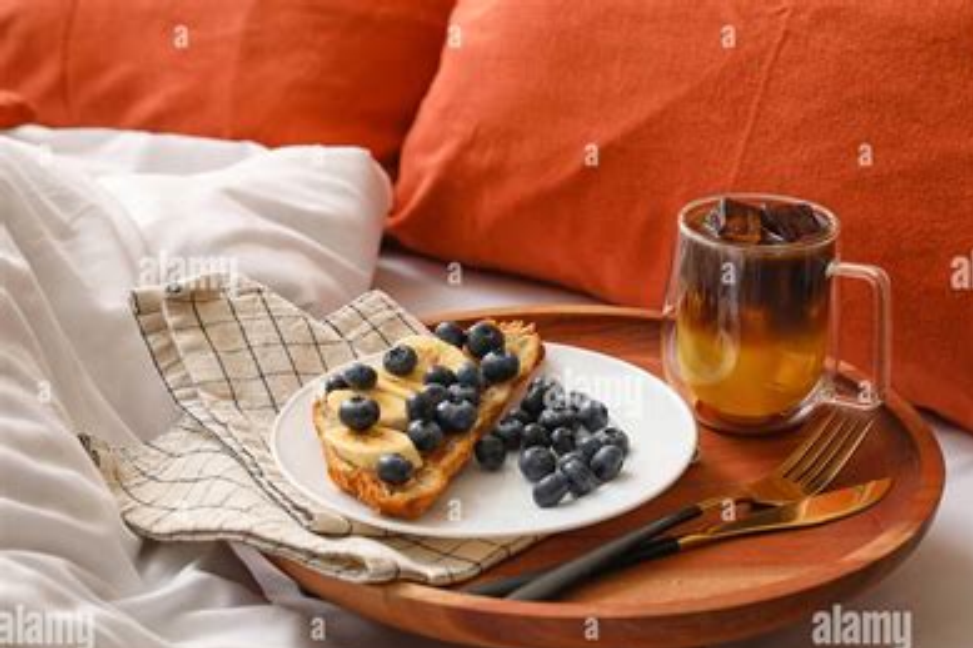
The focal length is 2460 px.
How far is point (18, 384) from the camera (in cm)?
117.8
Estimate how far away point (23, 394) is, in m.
1.172
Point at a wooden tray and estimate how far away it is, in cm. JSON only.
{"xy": [684, 581], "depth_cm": 110.5}
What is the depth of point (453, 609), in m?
1.068
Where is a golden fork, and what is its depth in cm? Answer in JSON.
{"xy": [766, 494], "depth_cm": 117.6}
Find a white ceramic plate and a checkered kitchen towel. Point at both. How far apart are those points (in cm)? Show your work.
White ceramic plate: at (509, 489), depth ≈ 115.8 cm
Checkered kitchen towel: at (236, 416), depth ≈ 121.7 cm
Offset across the image ≈ 14.1 cm
Depth offset = 121.7 - 115.8 = 5.9 cm
Total distance = sqrt(offset across the image^2 + depth offset^2) = sqrt(14.1^2 + 5.9^2) = 15.3 cm
